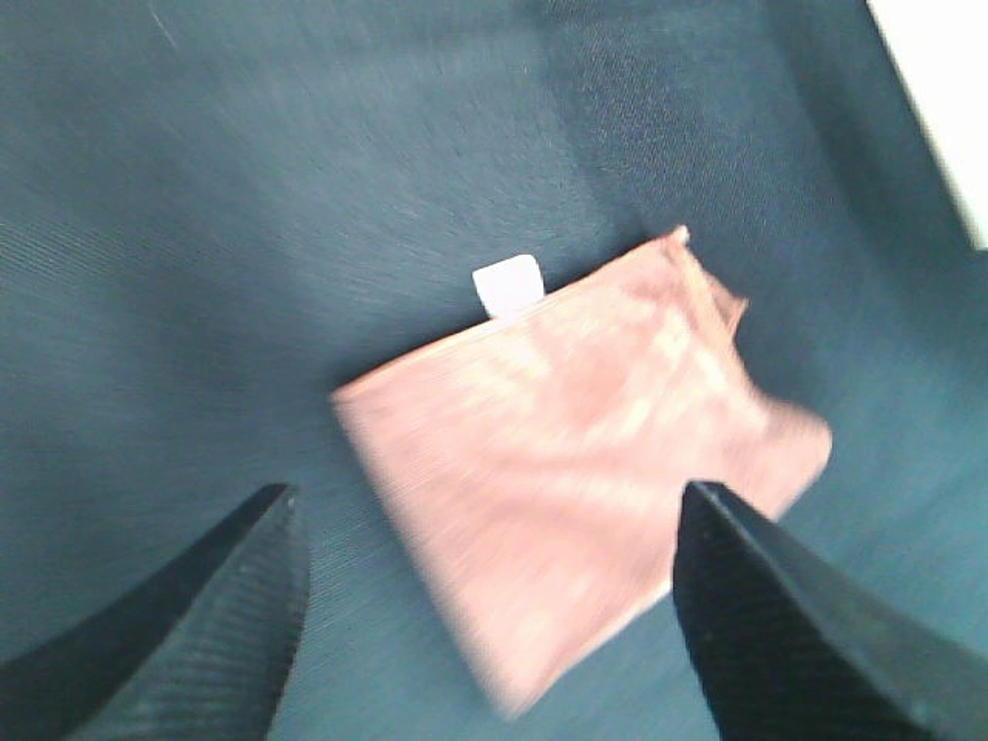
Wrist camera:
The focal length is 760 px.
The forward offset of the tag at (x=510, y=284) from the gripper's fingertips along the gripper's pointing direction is 24 centimetres.
